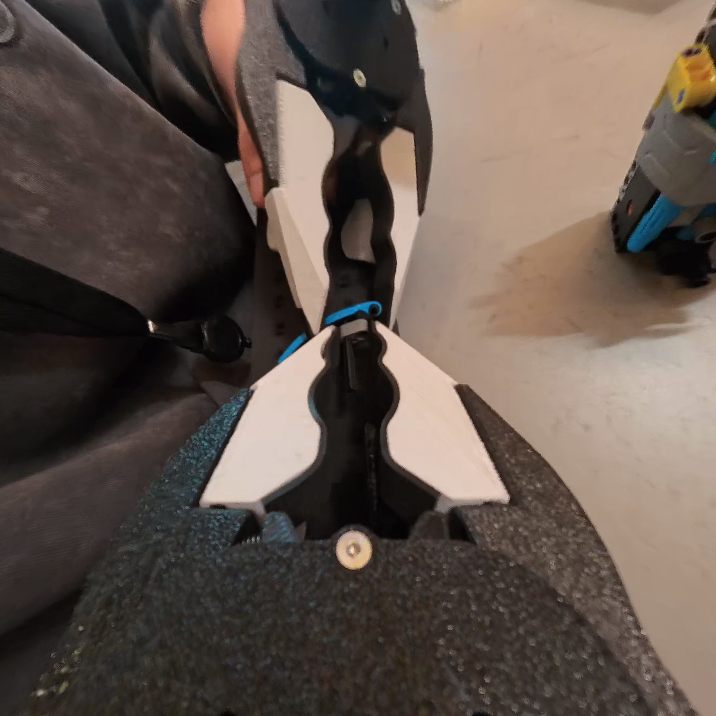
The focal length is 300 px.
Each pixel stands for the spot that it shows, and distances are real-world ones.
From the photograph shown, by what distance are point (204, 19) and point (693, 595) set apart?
33.1cm

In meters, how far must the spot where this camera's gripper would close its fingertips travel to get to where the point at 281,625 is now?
0.122

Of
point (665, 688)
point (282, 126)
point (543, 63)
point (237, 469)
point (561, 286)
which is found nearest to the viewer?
point (665, 688)

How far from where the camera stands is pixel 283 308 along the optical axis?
204 mm

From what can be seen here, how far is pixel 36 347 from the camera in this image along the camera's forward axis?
13.5 cm

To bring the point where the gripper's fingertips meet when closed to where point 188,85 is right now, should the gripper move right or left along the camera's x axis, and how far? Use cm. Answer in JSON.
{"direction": "left", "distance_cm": 10.9}

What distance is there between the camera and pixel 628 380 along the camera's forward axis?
0.141 metres

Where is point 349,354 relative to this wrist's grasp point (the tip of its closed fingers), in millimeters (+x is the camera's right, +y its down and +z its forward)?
(-3, 13, -3)

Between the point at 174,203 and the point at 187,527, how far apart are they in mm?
192

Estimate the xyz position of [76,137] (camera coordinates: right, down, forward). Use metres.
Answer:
(-0.137, -0.107, 0.147)

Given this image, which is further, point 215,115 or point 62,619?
point 215,115

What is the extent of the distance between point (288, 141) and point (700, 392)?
0.205 m

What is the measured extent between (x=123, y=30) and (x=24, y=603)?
30.8 centimetres

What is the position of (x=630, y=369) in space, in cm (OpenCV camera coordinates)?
(12.9, 0.5, 14.3)

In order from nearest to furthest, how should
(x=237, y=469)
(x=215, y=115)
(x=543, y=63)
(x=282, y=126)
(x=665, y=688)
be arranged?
(x=665, y=688) < (x=237, y=469) < (x=282, y=126) < (x=215, y=115) < (x=543, y=63)

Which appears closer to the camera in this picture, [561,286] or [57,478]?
[57,478]

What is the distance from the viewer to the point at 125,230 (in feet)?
0.528

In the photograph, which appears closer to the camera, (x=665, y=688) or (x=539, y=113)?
(x=665, y=688)

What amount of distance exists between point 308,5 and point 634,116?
0.206 m

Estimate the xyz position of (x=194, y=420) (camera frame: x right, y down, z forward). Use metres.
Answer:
(-0.095, 0.036, 0.174)

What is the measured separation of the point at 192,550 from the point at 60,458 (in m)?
0.150

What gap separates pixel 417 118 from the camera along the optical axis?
0.509 ft

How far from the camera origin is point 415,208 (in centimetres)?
15.9

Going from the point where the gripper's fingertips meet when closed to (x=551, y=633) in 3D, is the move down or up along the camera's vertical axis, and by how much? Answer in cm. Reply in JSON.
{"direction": "down", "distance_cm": 5.4}

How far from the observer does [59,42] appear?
0.145 meters

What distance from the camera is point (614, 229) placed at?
16.6 centimetres

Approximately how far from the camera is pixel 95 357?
0.153 metres
